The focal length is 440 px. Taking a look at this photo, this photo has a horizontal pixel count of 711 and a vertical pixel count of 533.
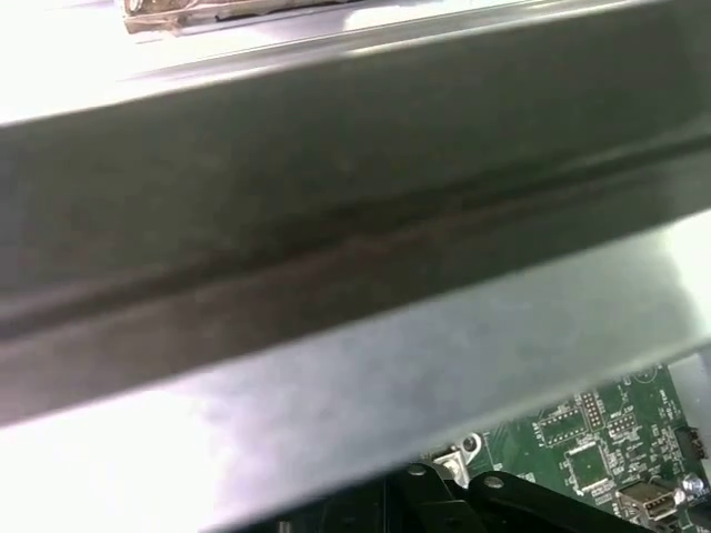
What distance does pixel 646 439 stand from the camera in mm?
184

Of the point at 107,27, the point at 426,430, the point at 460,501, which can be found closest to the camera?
the point at 460,501

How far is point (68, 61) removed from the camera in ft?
0.63

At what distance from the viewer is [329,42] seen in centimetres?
21.2

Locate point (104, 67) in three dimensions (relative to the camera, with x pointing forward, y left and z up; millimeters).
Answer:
(194, 111, 92)

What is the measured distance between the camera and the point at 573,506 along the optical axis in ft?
0.31

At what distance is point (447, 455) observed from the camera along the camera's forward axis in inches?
6.61

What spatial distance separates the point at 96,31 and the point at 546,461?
10.53 inches

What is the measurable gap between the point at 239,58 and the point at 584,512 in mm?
214

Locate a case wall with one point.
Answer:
[334,222]

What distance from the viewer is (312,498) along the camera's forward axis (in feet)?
0.35

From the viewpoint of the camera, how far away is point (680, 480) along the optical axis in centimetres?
18.4

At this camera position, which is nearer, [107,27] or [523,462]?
[523,462]

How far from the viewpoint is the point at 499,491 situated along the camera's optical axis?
0.10m

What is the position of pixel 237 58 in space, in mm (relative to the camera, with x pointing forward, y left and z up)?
(204, 54, 100)

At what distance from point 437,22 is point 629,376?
7.48 inches

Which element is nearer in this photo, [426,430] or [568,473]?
[426,430]

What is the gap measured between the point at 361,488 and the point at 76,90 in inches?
7.94
